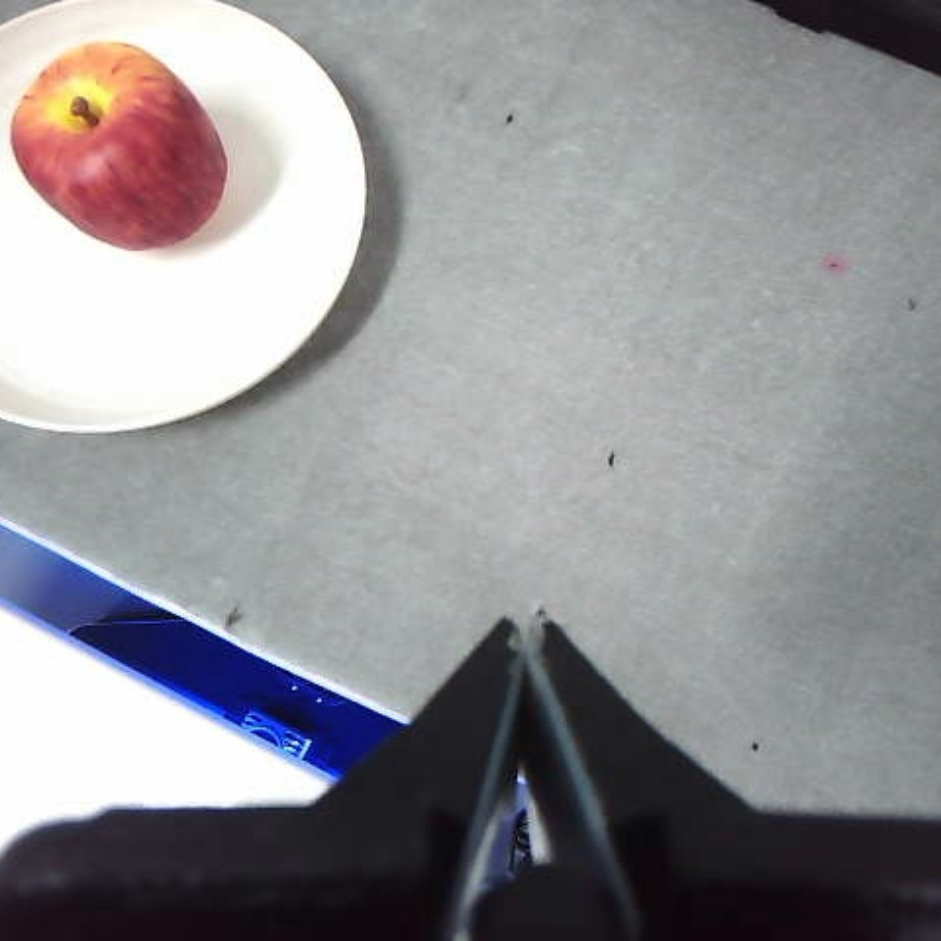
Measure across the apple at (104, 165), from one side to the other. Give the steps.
Real span ≈ 6.5 cm
Opposite edges: (59, 211), (183, 86)
Span in pixels = sqrt((183 - 59)^2 + (211 - 86)^2) = 176 px
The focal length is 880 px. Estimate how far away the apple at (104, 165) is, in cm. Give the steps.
Distance from the camera = focal length * real span / span in pixels = 880 * 6.5 / 176 = 32.5 cm
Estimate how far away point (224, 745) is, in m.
0.343
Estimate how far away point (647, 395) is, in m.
0.375
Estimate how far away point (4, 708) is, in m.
0.341
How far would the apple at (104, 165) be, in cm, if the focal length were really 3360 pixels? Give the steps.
Distance from the camera = focal length * real span / span in pixels = 3360 * 6.5 / 176 = 124.1 cm
